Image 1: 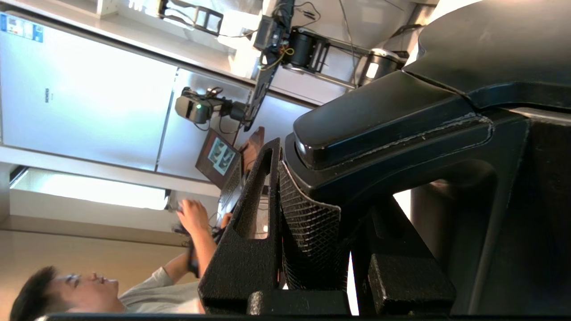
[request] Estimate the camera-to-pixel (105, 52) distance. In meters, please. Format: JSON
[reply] {"result_m": 1.28}
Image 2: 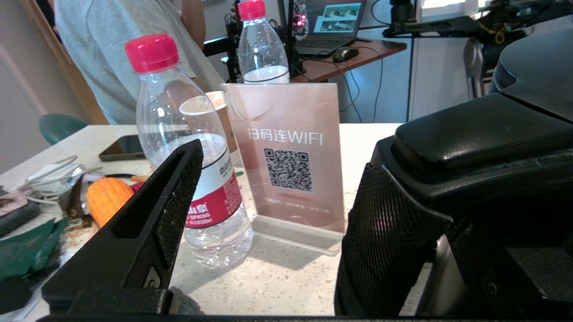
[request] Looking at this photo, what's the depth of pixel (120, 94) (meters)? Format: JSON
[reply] {"result_m": 0.74}
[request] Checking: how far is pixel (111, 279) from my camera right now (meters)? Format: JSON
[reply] {"result_m": 0.07}
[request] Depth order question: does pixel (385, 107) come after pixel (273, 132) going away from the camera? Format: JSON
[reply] {"result": true}
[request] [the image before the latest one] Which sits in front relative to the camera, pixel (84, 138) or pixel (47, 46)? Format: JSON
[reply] {"result": "pixel (47, 46)"}
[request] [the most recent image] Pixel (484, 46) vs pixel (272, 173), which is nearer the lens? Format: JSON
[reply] {"result": "pixel (272, 173)"}
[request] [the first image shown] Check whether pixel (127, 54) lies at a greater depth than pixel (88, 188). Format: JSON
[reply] {"result": false}
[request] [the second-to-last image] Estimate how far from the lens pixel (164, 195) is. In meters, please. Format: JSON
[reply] {"result_m": 3.69}
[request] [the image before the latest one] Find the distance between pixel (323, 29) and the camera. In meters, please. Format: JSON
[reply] {"result_m": 1.29}
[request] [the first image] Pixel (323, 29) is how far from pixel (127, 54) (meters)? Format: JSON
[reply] {"result_m": 0.89}
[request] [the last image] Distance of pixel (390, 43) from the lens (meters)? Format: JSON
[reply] {"result_m": 1.10}
